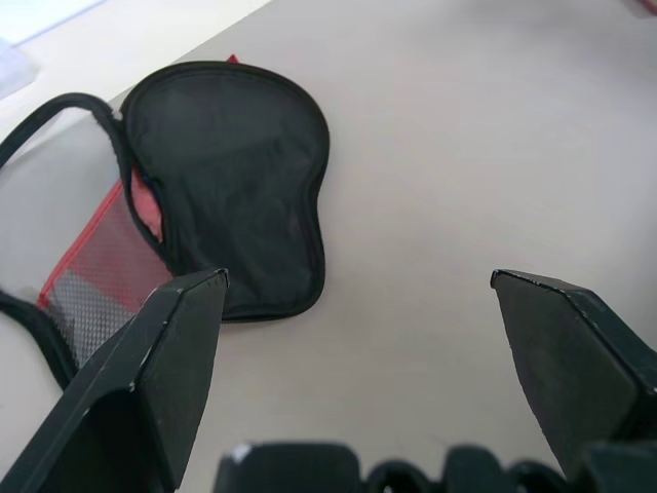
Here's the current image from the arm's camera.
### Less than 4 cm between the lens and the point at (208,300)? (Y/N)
N.

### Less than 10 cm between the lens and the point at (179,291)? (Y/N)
Y.

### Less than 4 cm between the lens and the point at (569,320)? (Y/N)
N.

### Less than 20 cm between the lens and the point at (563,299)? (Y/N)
Y.

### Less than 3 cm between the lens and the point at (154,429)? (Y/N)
N.

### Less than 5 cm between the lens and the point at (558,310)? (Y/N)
N.

